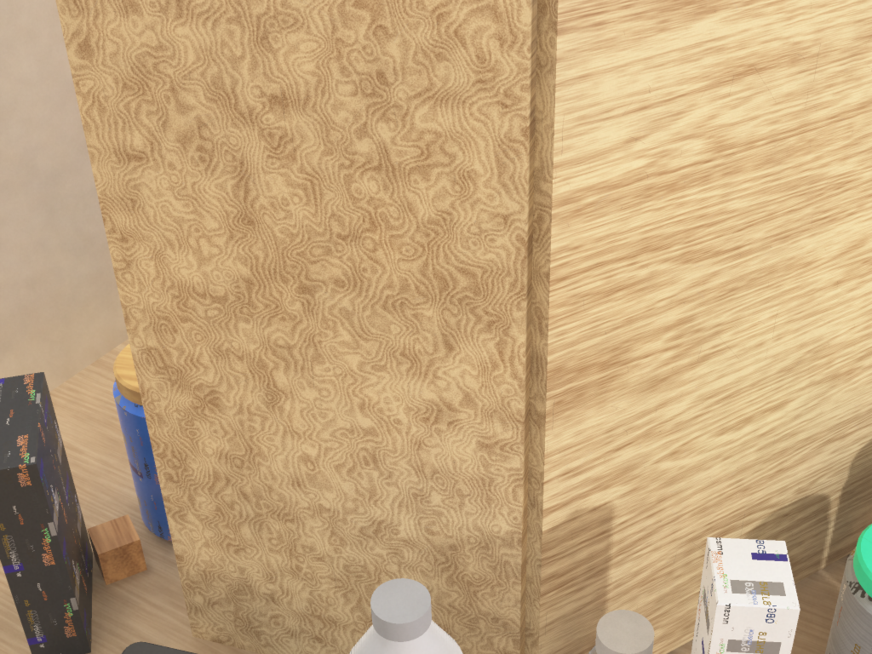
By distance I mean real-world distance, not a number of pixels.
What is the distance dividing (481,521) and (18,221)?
618 millimetres

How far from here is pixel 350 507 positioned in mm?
644

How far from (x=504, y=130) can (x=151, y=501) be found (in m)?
0.453

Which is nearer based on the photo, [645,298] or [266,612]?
[645,298]

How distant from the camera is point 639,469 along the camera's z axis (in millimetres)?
623

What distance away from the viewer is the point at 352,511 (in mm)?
645

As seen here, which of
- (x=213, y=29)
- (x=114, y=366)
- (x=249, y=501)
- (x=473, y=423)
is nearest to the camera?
(x=213, y=29)

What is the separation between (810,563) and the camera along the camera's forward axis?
77.7 cm

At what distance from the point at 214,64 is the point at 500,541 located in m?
0.292

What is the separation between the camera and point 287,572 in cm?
69.2

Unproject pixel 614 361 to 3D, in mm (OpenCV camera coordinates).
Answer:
(89, 17, 568)

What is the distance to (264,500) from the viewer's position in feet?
2.178

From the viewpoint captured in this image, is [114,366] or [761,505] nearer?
[761,505]

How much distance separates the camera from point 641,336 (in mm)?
570

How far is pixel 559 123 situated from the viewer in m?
0.477

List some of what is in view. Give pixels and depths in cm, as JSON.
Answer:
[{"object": "block", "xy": [117, 549], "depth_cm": 79.1}]

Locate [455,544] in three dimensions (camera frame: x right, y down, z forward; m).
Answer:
(0.011, 0.121, 0.632)

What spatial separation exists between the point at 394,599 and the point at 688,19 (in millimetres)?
307
